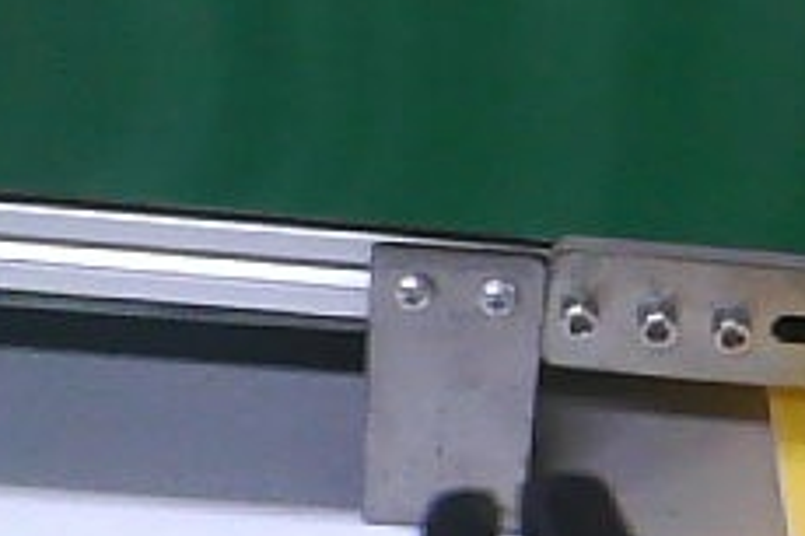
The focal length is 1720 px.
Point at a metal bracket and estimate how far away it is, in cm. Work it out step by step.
Pixel: (456, 313)
Opposite edges: (370, 381), (538, 385)
Apparent size = sqrt((538 - 370)^2 + (385 - 381)^2) = 168 px
Actual size: about 3.3 cm
Distance = focal length * actual size / apparent size = 1720 * 3.3 / 168 = 33.8 cm
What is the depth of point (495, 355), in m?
0.329
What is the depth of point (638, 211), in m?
0.332
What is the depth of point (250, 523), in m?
0.351
